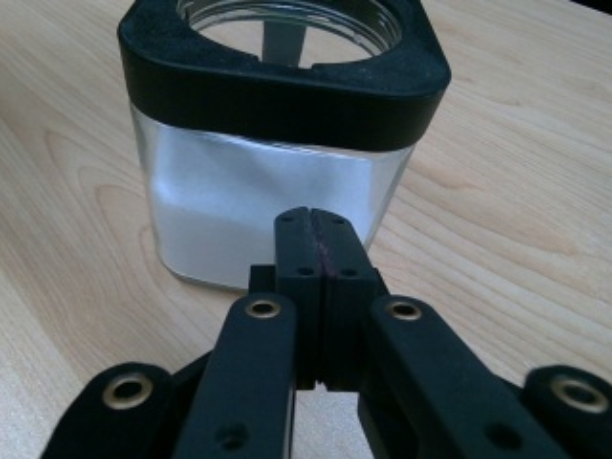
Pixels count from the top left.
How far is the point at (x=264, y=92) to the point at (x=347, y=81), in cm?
It's about 1.6 cm.
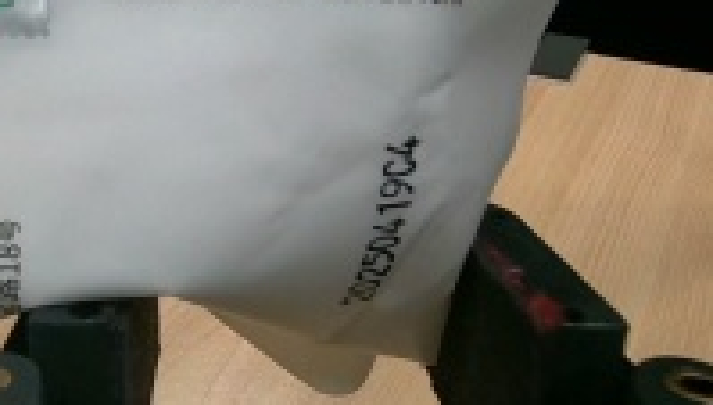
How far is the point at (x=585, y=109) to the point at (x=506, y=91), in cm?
It's about 27.4 cm.
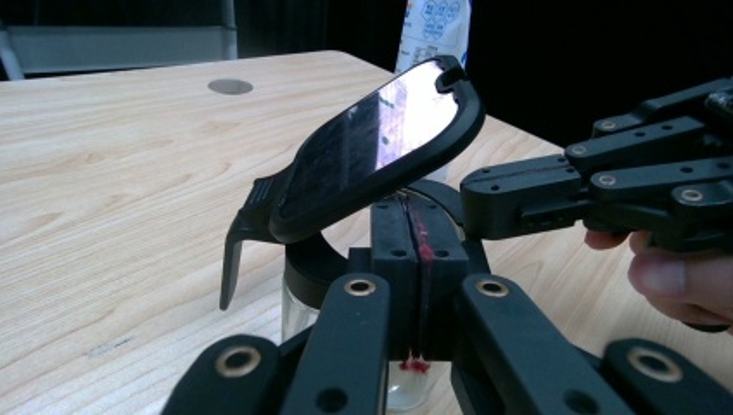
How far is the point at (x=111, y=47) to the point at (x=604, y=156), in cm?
It's about 167.9 cm.
